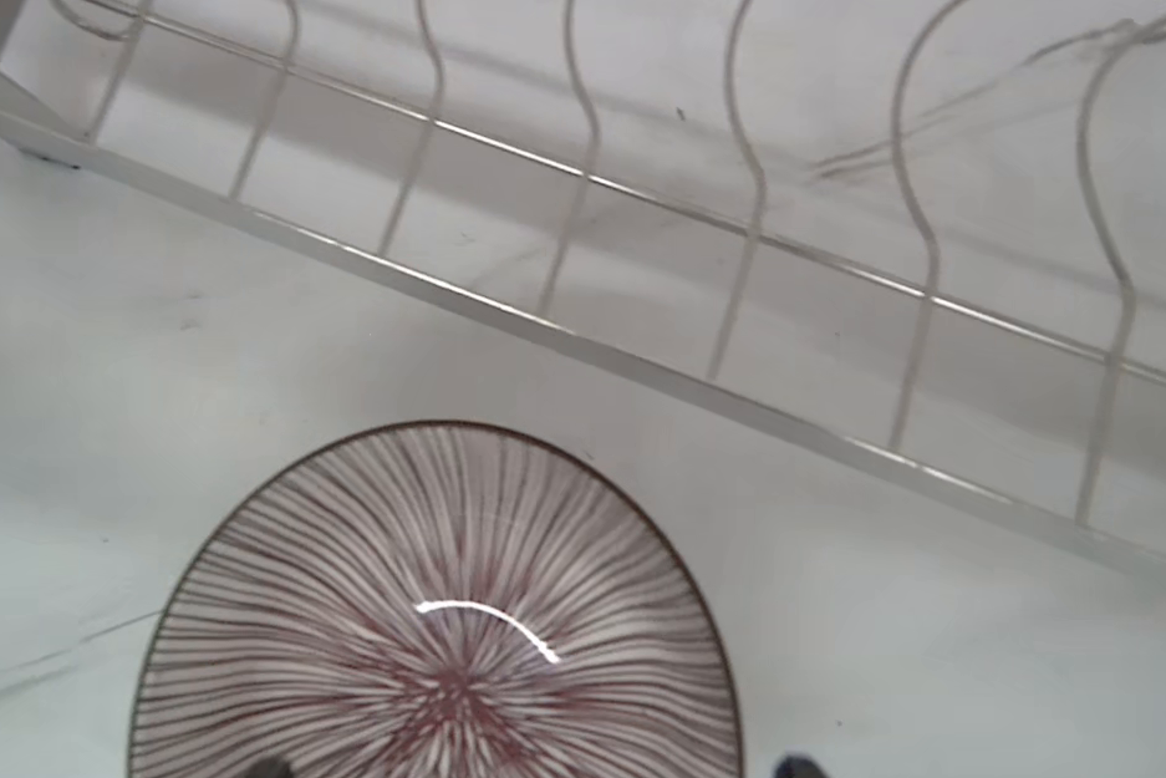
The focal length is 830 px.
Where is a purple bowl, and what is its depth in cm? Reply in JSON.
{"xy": [436, 756], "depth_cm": 19.5}
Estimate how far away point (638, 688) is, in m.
0.182
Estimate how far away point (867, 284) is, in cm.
21.5
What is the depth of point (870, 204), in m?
0.217
